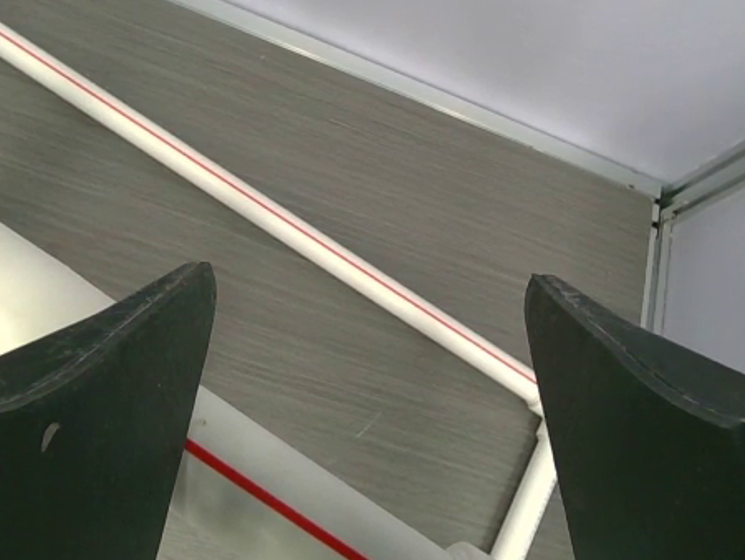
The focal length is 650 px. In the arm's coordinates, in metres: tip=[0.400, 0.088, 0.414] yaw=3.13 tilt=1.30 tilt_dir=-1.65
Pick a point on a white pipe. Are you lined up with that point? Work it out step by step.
White pipe: at (229, 184)
Where the gripper would land if it went straight down: (239, 433)
Error right in the image ≈ -0.028 m
Error up in the image ≈ 0.197 m
Image right, in the arm's axes = (cos(yaw), sin(yaw)) = (cos(3.13), sin(3.13)) = (-1.000, 0.012)
Image up, in the arm's axes = (-sin(yaw), cos(yaw)) = (-0.012, -1.000)
Move = error right · image right + error up · image up = -0.028 · (-1.000, 0.012) + 0.197 · (-0.012, -1.000) = (0.026, -0.197) m
New position = tip + move = (0.400, 0.088) + (0.026, -0.197) = (0.426, -0.109) m
Length of the move = √(0.026² + (-0.197)²) = 0.199 m
Lined up (within 0.02 m)? 0.199 ≥ 0.02, so no
